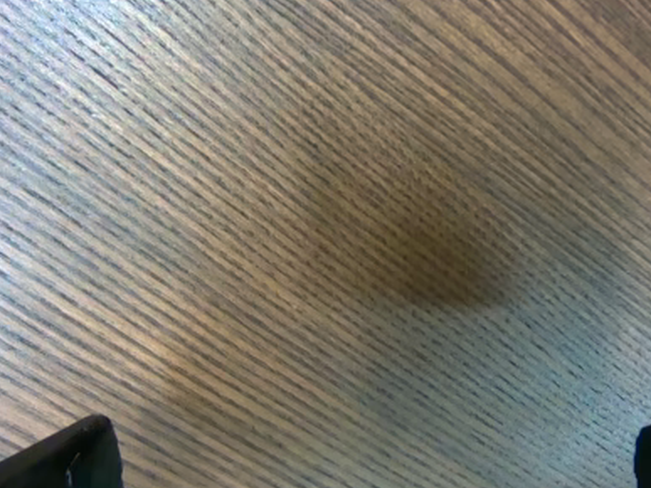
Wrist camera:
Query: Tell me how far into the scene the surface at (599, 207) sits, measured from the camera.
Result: Its depth is about 11.2cm.
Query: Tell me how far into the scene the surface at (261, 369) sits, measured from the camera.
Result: Its depth is about 11.7cm.
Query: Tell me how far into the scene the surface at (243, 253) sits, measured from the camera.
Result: Its depth is about 11.0cm.
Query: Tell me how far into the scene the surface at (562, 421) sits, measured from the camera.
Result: Its depth is about 12.5cm.
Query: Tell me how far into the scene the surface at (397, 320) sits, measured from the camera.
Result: Its depth is about 11.6cm.
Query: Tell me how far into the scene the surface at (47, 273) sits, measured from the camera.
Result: Its depth is about 10.9cm.
